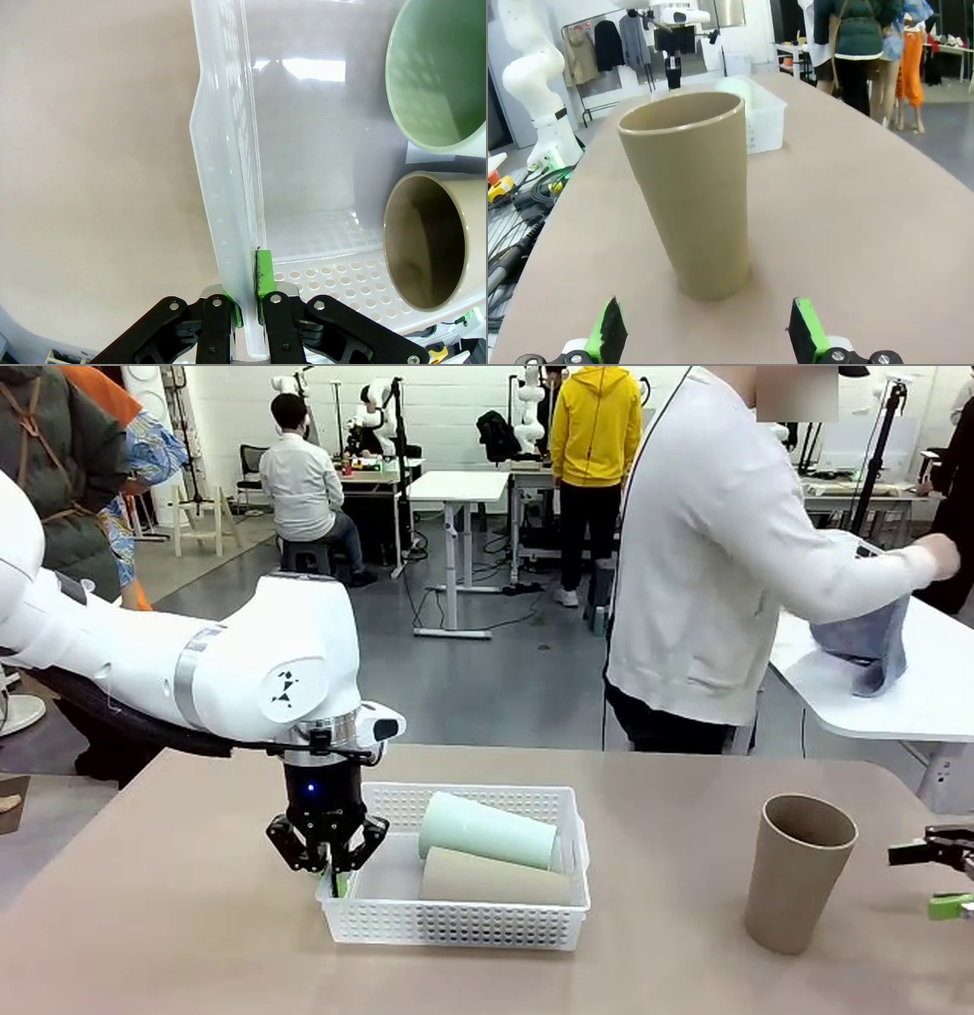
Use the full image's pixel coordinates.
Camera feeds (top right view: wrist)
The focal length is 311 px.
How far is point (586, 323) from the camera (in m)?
0.257
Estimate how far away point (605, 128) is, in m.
0.731
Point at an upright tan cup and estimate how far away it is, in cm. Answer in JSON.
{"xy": [689, 185], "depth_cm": 18.4}
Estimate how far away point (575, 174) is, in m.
0.536
